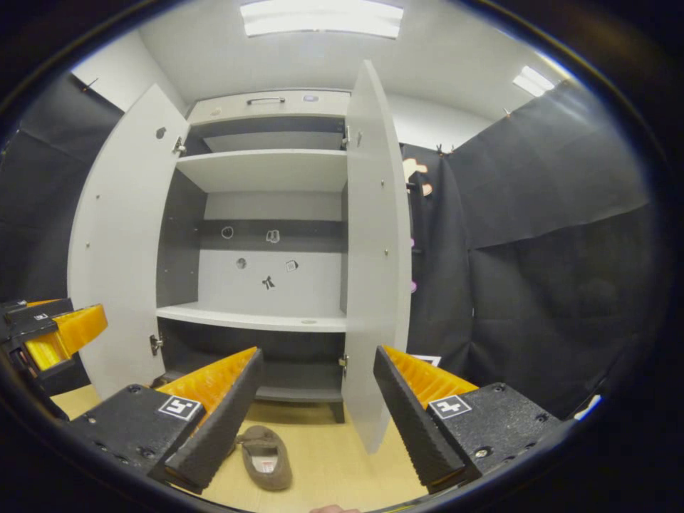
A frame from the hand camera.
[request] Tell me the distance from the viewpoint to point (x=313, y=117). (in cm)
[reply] about 53.0 centimeters
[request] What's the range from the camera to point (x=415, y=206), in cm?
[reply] about 107.7 centimeters
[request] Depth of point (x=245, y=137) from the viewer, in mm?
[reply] about 589 millimeters
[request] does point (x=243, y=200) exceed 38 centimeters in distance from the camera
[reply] yes
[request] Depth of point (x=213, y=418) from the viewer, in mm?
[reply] about 56 millimeters
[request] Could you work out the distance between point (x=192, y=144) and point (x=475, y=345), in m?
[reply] about 1.579 meters
